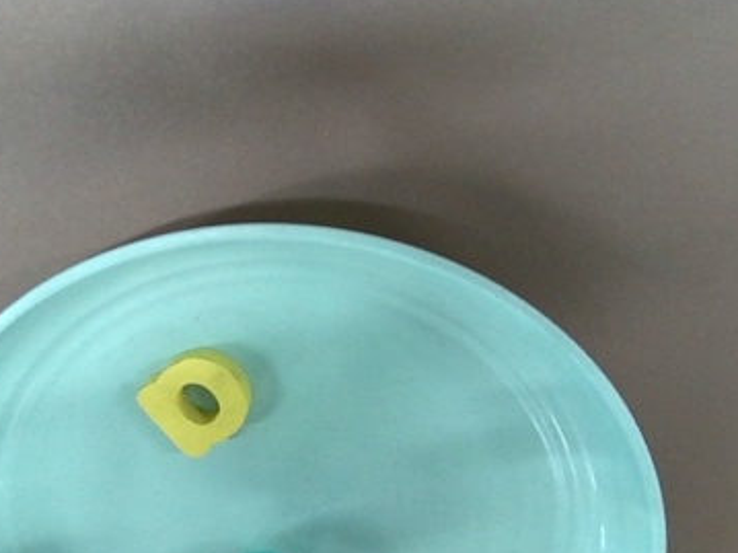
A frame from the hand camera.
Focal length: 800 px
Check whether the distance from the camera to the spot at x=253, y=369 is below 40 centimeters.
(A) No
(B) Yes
(B)
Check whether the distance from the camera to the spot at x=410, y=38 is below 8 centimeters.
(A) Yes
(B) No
(B)
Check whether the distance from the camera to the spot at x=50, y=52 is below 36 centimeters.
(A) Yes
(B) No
(A)
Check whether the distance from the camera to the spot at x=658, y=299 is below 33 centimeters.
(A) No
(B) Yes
(B)
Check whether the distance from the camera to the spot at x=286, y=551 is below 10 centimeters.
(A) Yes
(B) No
(B)
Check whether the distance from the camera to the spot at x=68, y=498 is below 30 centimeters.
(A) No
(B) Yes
(B)
